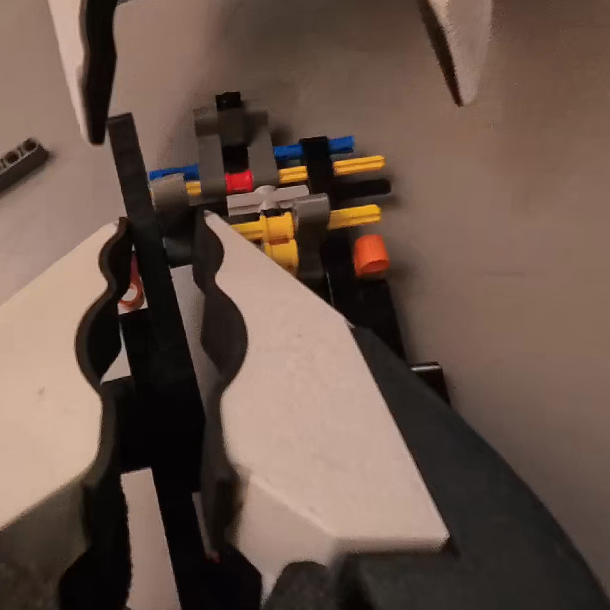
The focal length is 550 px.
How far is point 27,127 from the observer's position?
7.78 inches

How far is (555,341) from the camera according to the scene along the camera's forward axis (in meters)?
0.165

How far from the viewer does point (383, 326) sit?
15.7cm

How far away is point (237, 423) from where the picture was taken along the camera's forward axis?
78mm

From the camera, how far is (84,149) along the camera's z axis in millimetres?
193

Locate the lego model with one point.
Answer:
(282, 197)

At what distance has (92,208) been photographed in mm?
184

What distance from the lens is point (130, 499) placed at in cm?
15.3

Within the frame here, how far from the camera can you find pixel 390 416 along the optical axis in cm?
8.5
